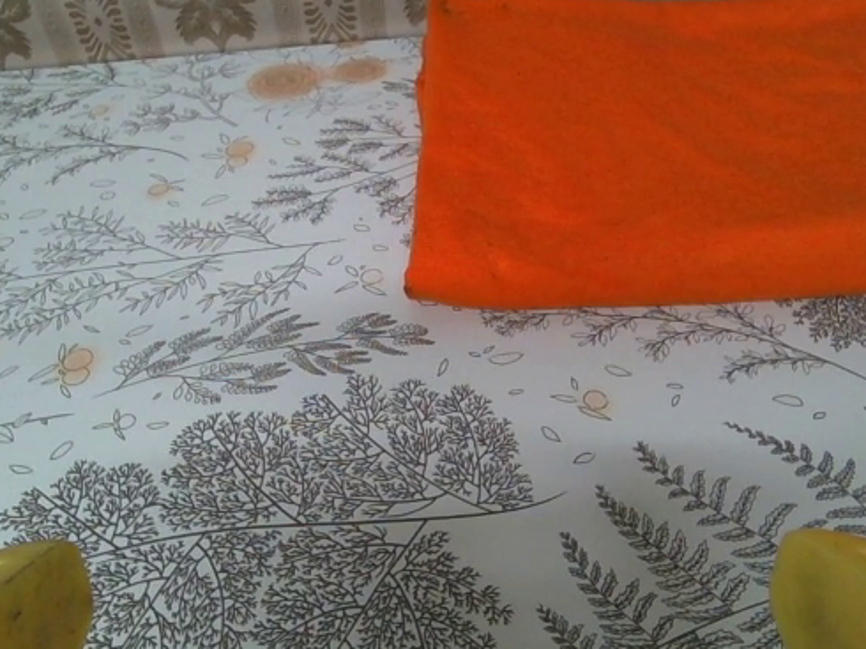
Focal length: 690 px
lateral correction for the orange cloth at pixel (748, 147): right
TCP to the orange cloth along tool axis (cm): 20.1
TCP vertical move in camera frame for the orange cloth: up
